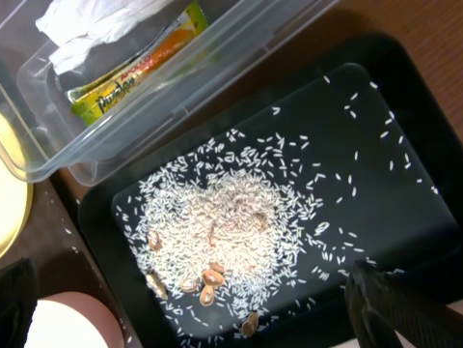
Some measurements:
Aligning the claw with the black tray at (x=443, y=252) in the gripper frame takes 0.191 metres to the right and 0.081 metres down.
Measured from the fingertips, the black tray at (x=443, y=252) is 0.238 metres away.
